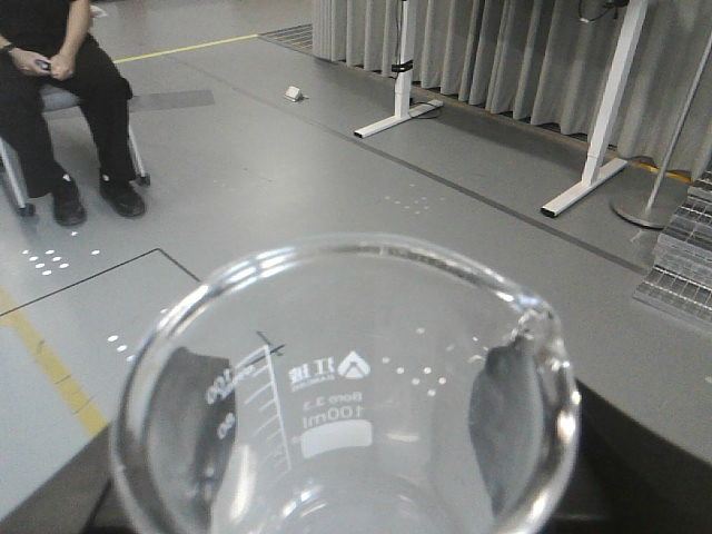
Would you say the point at <634, 101> is behind the point at <155, 109>, depth-wise, from the camera's view?
No
Given 5.1 metres, is the point at <465, 18> nearer the camera than that?
Yes
Taking the point at <386, 378> as the reference, how far behind it is the point at <520, 78> in depth?
2.68 metres
What's the range from the camera to the point at <623, 229>?
2.10 metres
How far back from the lens is the point at <186, 177>?
2.36 metres
Distance, the point at <520, 78> to the point at <155, 109>?
1.92 metres
